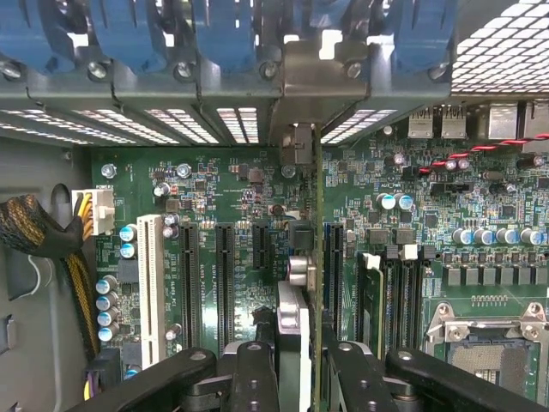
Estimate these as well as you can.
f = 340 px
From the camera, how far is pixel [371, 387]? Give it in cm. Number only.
8.1
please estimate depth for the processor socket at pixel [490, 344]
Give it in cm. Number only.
20.0
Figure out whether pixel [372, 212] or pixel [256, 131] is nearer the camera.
pixel [256, 131]
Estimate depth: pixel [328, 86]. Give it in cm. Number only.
8.1
